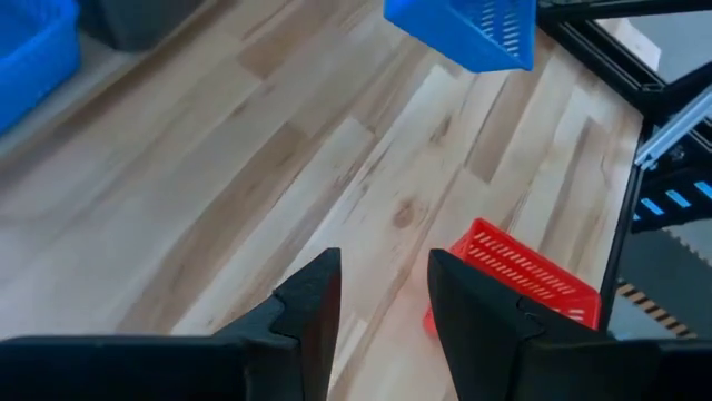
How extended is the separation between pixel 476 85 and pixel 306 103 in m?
0.23

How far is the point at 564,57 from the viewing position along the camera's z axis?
556 mm

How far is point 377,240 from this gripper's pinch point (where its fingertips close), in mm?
247

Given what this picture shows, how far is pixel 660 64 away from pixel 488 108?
0.44 meters

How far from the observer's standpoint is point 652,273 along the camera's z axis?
1763 mm

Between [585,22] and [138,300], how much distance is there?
707mm

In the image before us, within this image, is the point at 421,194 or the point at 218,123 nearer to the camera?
the point at 218,123

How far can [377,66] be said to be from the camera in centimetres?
42.4

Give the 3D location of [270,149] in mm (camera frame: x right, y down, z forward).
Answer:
(-85, -52, 348)

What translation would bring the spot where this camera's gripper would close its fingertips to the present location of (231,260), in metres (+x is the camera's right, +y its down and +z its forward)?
(-0.118, 0.029, 0.197)

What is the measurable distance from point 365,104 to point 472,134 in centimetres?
13.9

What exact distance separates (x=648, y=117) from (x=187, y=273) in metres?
0.70

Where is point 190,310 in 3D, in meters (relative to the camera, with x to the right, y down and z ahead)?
(-0.134, 0.085, 0.286)

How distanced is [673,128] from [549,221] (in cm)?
26.8

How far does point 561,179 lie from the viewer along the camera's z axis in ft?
1.53

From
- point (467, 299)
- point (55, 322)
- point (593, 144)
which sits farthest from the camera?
point (593, 144)

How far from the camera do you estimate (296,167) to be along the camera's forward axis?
13.84 inches

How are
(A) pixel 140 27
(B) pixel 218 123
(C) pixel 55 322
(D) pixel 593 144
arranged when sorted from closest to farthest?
(C) pixel 55 322 → (A) pixel 140 27 → (B) pixel 218 123 → (D) pixel 593 144

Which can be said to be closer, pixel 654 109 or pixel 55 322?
pixel 55 322

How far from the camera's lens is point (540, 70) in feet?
1.72

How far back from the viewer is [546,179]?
0.46 m

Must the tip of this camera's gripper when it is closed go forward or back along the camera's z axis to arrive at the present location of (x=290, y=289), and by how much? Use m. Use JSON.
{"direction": "back", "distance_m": 0.033}

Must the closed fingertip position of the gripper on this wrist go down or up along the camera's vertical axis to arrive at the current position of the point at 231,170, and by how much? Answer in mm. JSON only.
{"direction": "up", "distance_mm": 49}

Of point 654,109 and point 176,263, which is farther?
point 654,109

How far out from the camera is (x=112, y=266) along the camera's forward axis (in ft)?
0.91

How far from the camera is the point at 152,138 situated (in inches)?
12.41

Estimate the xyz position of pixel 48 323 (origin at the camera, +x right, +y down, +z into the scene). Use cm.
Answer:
(-22.1, 8.5, 25.4)
